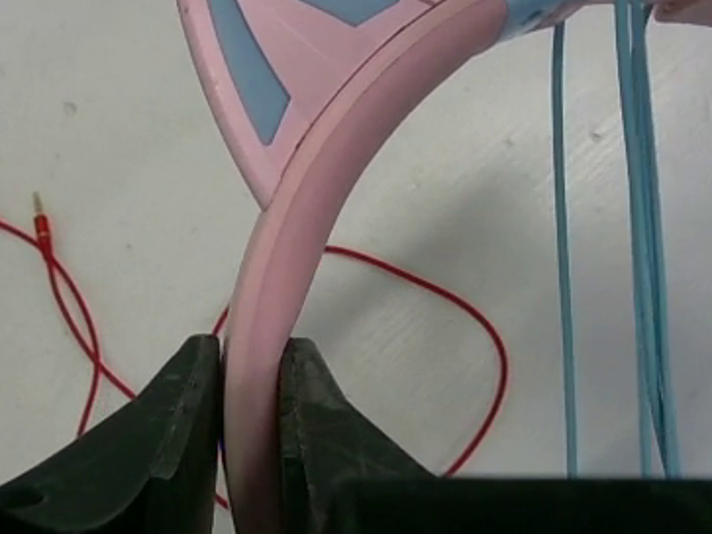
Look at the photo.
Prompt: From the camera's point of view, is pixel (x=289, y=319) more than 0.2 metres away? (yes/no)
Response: No.

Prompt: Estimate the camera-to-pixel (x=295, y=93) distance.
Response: The depth is 0.133 metres.

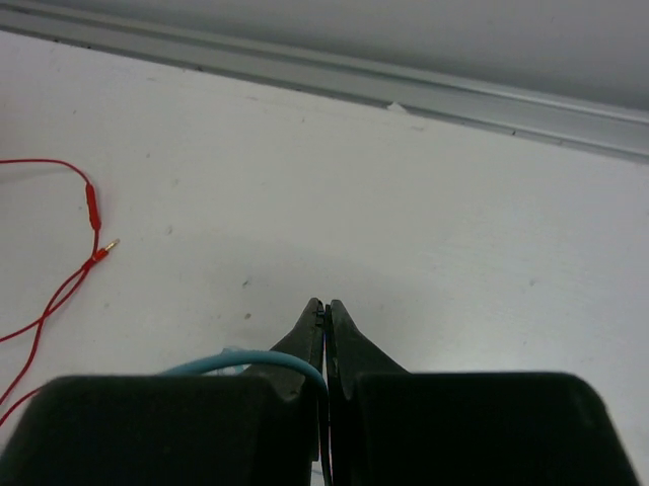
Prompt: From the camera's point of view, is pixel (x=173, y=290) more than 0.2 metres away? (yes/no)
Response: Yes.

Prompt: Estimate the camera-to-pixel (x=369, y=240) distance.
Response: The depth is 0.322 metres.

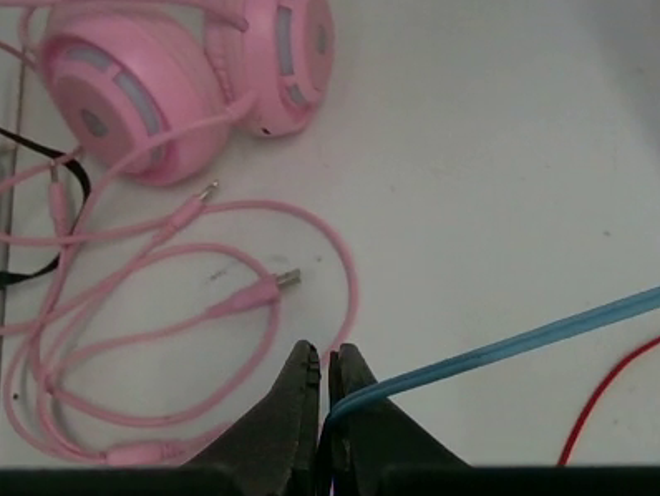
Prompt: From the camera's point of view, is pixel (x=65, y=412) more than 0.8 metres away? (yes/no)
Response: No.

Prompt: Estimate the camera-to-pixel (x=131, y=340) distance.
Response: The depth is 0.330 metres.

